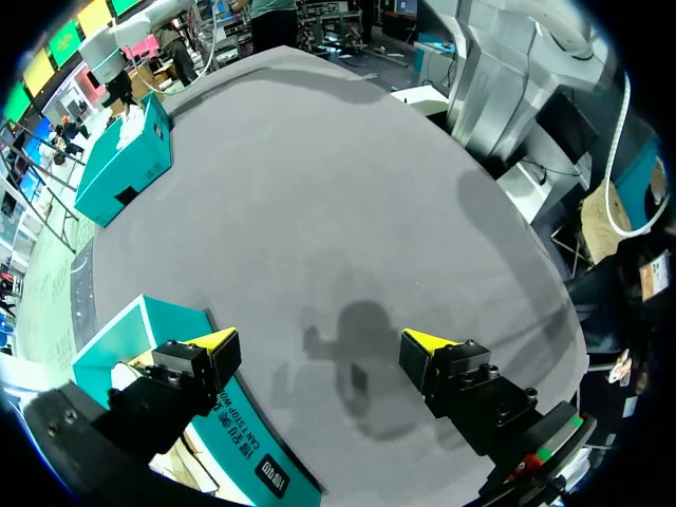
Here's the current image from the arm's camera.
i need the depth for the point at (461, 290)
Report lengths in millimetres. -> 305 millimetres.
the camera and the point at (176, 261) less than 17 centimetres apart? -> No.
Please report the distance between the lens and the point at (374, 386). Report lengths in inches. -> 10.5 inches.
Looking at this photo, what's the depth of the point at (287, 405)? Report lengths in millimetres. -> 261 millimetres.
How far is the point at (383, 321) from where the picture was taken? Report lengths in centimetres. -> 29.9 centimetres.
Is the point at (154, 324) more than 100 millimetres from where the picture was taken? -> Yes.
